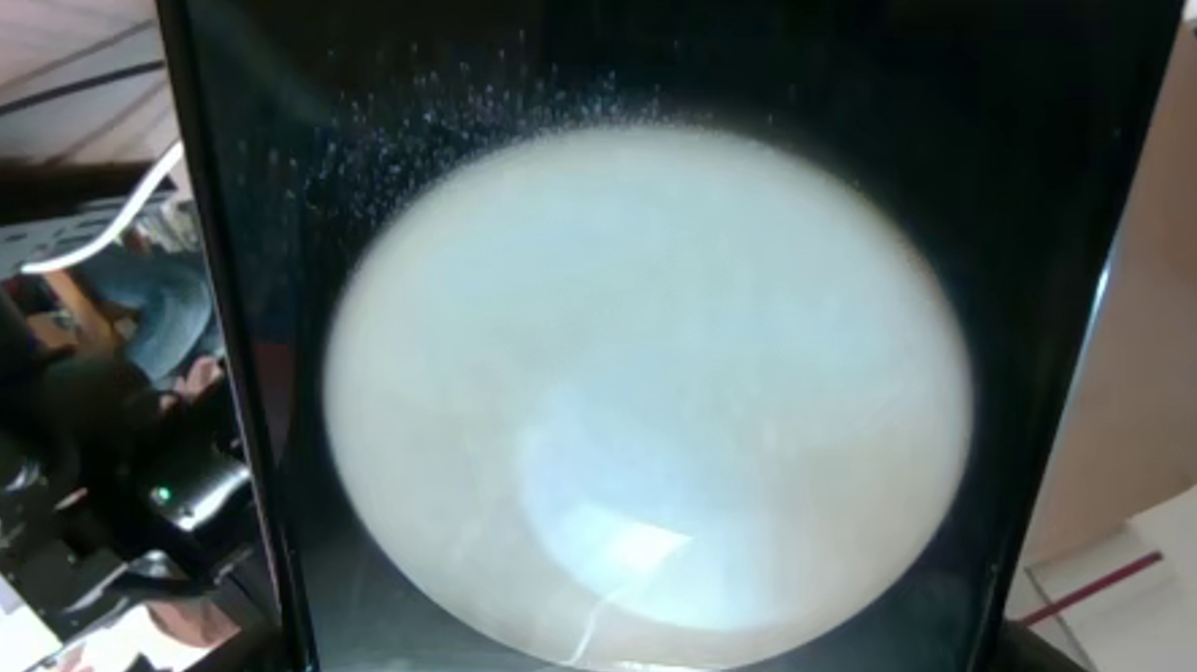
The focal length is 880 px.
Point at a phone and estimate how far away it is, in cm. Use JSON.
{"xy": [900, 25], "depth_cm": 6.3}
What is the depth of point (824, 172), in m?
0.067
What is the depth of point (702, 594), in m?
0.081
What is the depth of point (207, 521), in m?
0.409
